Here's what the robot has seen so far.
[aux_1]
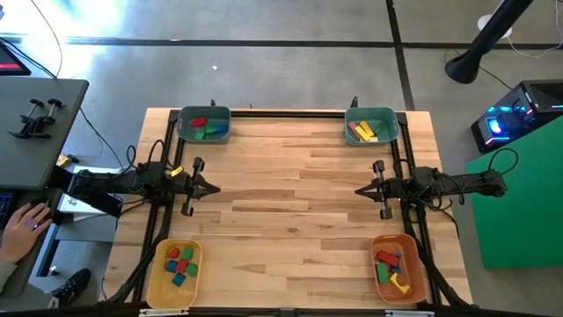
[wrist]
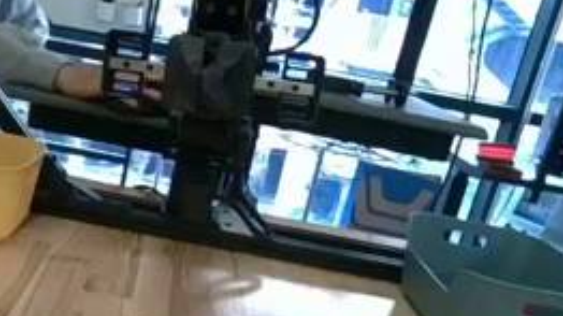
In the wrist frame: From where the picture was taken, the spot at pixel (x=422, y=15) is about 1545 mm away.
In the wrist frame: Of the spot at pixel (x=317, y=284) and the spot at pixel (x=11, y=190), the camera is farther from the spot at pixel (x=317, y=284).
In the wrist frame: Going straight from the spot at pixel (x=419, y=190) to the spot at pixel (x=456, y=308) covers 3089 mm.
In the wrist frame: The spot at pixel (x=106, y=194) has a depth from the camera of 799 mm.
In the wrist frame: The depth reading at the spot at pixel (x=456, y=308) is 624 mm.
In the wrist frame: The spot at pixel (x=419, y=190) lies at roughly 3669 mm from the camera.
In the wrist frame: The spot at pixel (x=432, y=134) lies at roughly 1155 mm from the camera.
